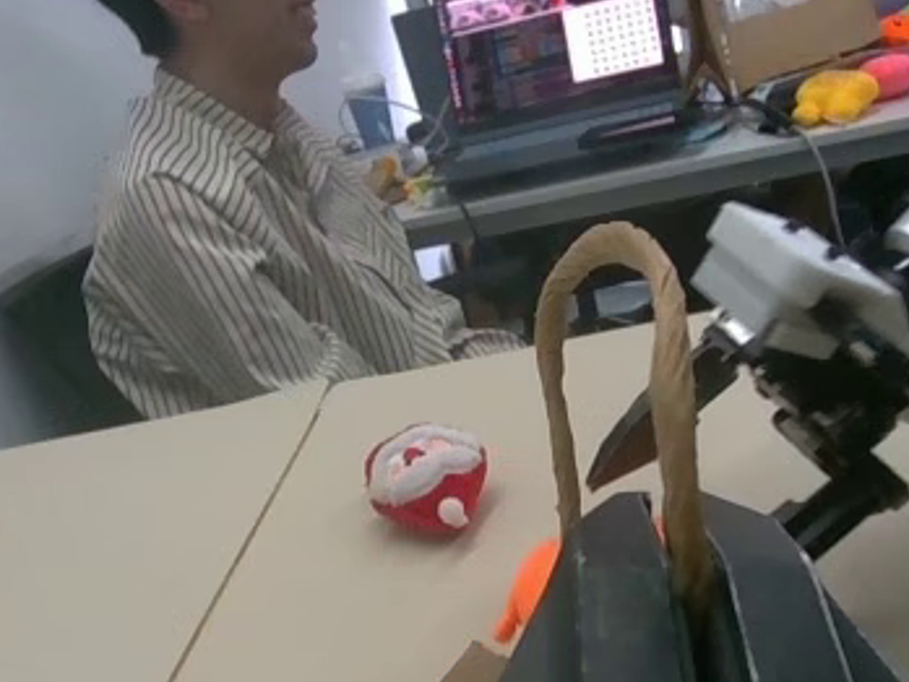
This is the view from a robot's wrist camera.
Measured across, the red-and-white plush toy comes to 2.5 inches.
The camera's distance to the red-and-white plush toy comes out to 21.0 inches.
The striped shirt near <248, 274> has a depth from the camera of 34.6 inches.
